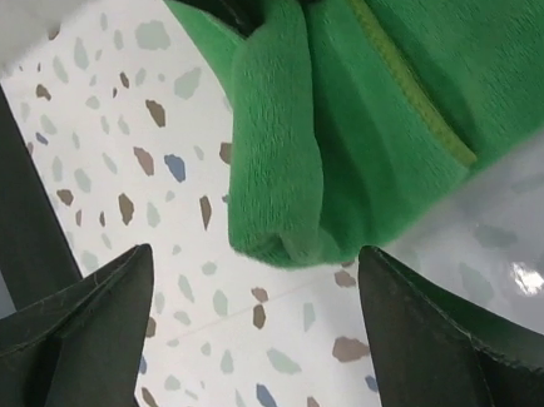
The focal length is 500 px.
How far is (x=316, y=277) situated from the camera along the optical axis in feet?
0.747

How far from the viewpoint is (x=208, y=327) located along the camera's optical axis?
28.1 cm

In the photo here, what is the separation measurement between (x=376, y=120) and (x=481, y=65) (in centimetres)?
3.8

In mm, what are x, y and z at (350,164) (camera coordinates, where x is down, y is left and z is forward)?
(-14, -29, 181)

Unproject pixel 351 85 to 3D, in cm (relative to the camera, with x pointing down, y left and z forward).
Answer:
(-4.3, -2.9, 18.0)

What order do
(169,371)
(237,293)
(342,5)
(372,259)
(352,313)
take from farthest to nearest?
(169,371), (237,293), (352,313), (342,5), (372,259)

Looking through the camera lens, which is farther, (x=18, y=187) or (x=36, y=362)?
(x=18, y=187)

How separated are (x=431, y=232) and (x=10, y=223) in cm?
34.1

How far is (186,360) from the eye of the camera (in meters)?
0.299

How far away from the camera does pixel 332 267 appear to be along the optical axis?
0.726 feet

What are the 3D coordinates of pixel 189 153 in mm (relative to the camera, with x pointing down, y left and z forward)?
(-27, 44, 261)

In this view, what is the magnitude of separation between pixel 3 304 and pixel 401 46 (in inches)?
16.16

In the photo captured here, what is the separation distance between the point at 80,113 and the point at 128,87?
0.174 ft

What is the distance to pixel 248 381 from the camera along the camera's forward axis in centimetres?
27.0

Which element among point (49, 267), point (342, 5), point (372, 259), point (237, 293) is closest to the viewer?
point (372, 259)

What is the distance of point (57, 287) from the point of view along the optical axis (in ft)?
1.216

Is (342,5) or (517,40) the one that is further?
(342,5)

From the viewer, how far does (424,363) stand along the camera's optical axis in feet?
0.304

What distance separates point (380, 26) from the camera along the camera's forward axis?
174 millimetres

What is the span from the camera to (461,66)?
0.166 m

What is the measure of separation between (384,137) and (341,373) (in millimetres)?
117

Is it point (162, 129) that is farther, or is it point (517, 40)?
point (162, 129)

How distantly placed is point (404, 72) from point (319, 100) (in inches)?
1.27
